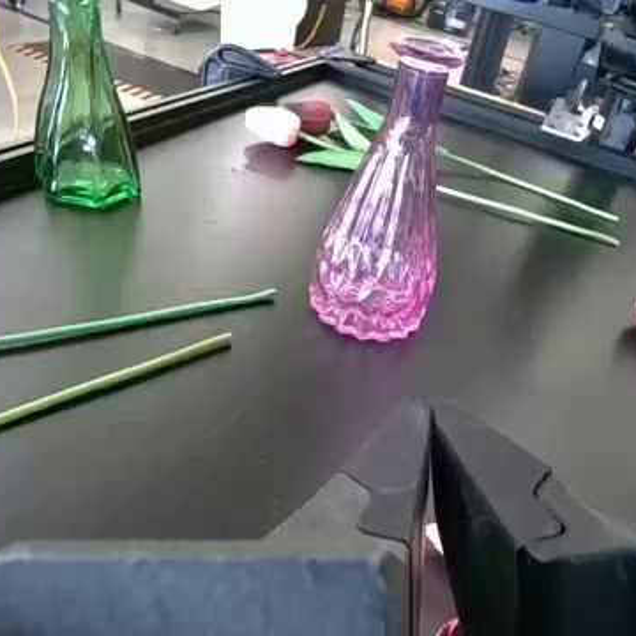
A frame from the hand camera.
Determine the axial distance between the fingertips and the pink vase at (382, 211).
Around 19.5 centimeters to go.

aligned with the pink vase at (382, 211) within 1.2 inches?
Yes.

